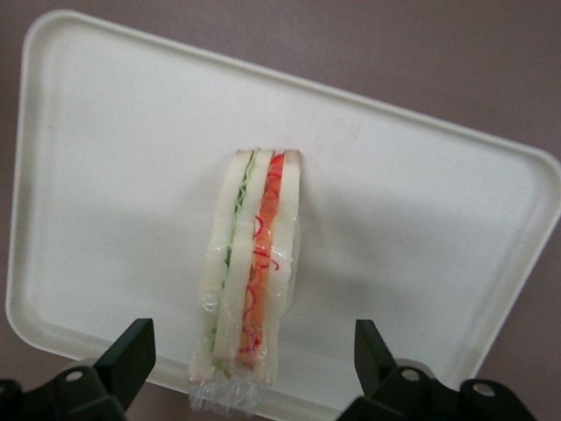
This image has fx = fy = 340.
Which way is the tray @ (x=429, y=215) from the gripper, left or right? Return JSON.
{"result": "right"}
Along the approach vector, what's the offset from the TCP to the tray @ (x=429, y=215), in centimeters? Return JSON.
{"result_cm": 8.9}
